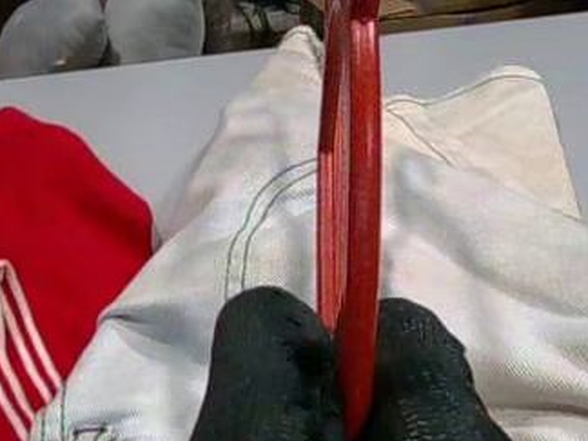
1. Give me the range from the camera to point column 220, row 28.
Roughly 123.9 cm
2. How far away from the viewer does point column 151, row 204 sit?
Roughly 38.6 cm
3. What's the range from the camera to point column 71, row 225?
Roughly 31.8 cm
4. Tell me how far into the scene point column 512, row 336 sits, measured from the camera.
Roughly 19.3 cm
5. Could you estimate how far point column 33, row 358 is from the camera?
Roughly 23.9 cm
6. From where this photo was taken, how far away is point column 274, row 374?
Roughly 6.9 cm
7. Using depth, how far is point column 220, row 28 from point column 512, row 336?
Roughly 111.8 cm
8. Give me the direct distance from point column 274, row 374 to point column 71, row 225.
Roughly 26.6 cm
